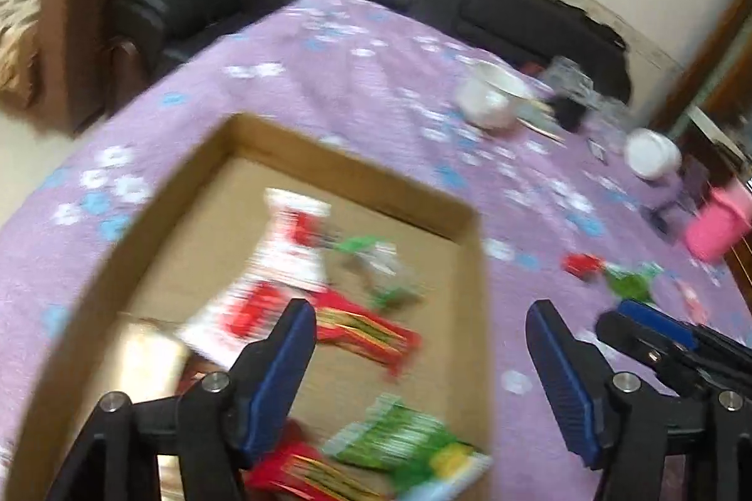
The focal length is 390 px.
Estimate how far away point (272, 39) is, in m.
0.417
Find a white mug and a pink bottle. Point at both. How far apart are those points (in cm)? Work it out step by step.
White mug: pixel (489, 97), depth ≈ 43.1 cm
Pink bottle: pixel (726, 216), depth ≈ 47.2 cm
Difference across the image ≈ 42.9 cm
Depth difference = 47.2 - 43.1 = 4.1 cm
Straight-line distance = √(difference across the image² + depth difference²) = √(42.9² + 4.1²) = 43.1 cm
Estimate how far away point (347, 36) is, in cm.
51.6
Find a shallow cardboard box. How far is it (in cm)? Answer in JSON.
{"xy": [197, 233], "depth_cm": 21.3}
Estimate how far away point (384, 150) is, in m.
0.356
